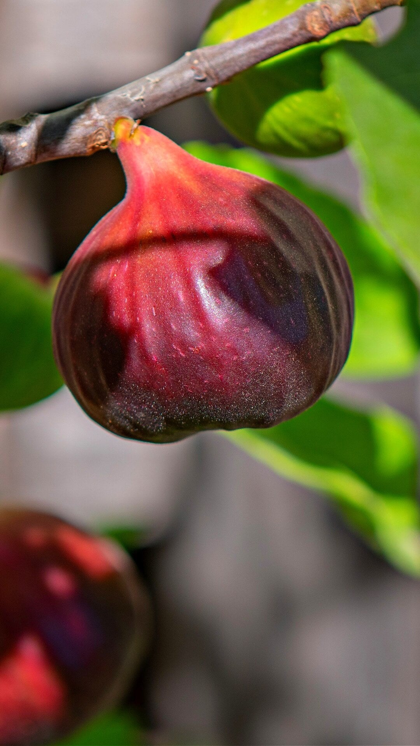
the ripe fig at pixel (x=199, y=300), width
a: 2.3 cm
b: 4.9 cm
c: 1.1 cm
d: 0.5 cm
b
